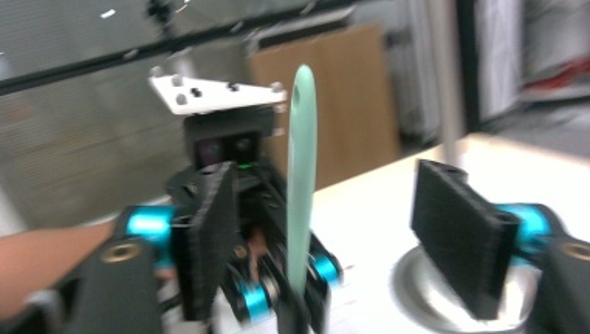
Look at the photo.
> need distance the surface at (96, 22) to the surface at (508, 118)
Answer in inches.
About 101.3 inches apart.
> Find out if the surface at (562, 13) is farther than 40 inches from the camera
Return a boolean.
True
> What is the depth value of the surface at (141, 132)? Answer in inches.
Roughly 73.8 inches.
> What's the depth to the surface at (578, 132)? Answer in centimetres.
199.2 centimetres.
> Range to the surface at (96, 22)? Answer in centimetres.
Maybe 167.5 centimetres.
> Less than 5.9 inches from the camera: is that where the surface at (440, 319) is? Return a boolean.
False
